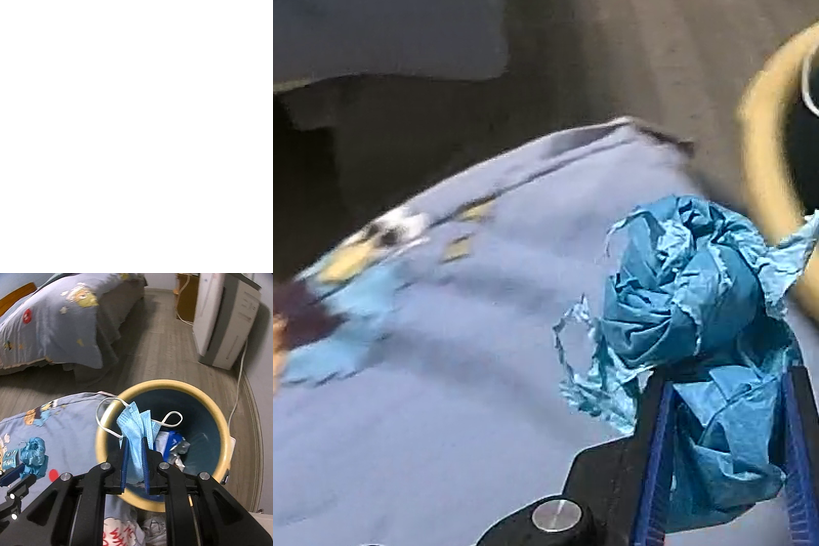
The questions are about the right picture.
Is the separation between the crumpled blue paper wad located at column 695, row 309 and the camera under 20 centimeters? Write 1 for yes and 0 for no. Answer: 1
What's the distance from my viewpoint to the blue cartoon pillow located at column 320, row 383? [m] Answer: 0.277 meters
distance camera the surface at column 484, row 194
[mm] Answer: 304 millimeters
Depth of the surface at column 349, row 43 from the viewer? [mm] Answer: 457 millimeters
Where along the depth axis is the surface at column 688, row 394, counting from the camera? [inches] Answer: 4.6 inches
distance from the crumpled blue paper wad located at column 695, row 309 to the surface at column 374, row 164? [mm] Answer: 550 millimeters
